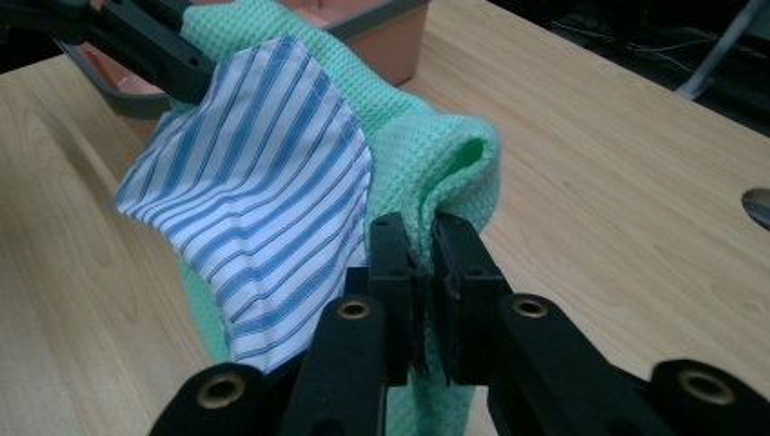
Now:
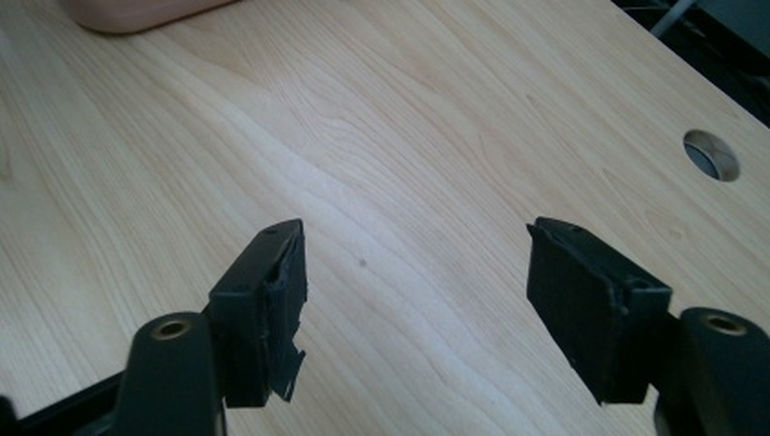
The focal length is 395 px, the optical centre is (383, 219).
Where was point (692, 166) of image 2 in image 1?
[756, 227]
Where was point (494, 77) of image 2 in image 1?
[529, 169]
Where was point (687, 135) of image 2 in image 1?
[745, 195]
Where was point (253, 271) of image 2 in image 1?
on the gripper
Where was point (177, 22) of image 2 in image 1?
hidden
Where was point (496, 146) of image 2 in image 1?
[539, 237]
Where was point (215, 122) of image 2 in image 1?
hidden
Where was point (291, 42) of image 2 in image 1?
hidden
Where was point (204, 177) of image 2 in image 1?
hidden
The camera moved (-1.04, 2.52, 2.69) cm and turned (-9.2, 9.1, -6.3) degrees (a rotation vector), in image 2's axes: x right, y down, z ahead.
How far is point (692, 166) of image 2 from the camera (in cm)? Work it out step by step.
Match in image 1: (756, 227)
Lens distortion: small
Corrected for the turn = (756, 227) rotated by (9.2, -9.1, 6.3) degrees = (653, 199)
Disparity in x = 653 − 692 = -39 px
Pixels from centre = 653 − 383 = 270 px
Depth = (focal length × move right − pixels from centre × move ahead) / disparity = (395 × (-1.04) − 270 × 2.69) / (-39) = (-410.8 − 726.3) / (-39) = -1137.1 / (-39) = 29.2 cm
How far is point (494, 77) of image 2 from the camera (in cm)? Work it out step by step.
Match in image 1: (529, 169)
Lens distortion: small
Corrected for the turn = (529, 169) rotated by (9.2, -9.1, 6.3) degrees = (472, 119)
Disparity in y = 119 − 77 = 42 px
Pixels from centre = 119 − 219 = -100 px
Depth = (focal length × move down − pixels from centre × move ahead) / disparity = (395 × 2.52 − (-100) × 2.69) / 42 = (995.4 − (-269)) / 42 = 1264.4 / 42 = 30.1 cm
